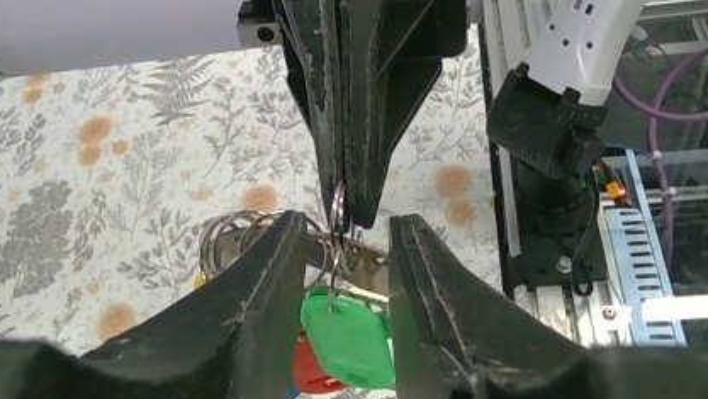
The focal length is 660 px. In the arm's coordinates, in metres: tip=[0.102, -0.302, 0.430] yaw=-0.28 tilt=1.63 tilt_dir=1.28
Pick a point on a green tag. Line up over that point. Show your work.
Green tag: at (348, 337)
Spot straight below the gripper: (357, 275)
Offset right in the picture ~ -0.004 m
Offset up in the picture ~ -0.012 m
Picture right, in the arm's axes = (cos(yaw), sin(yaw)) = (cos(-0.28), sin(-0.28)) = (0.961, -0.276)
Picture up, in the arm's axes = (-sin(yaw), cos(yaw)) = (0.276, 0.961)
Move = offset right * picture right + offset up * picture up = -0.004 * (0.961, -0.276) + (-0.012) * (0.276, 0.961) = (-0.007, -0.010) m
Goal = tip + move = (0.102, -0.302) + (-0.007, -0.010) = (0.095, -0.312) m
Distance to move = sqrt((-0.007)**2 + (-0.010)**2) = 0.012 m
Lined up before the move (within 0.02 m)? 0.012 < 0.02, so yes
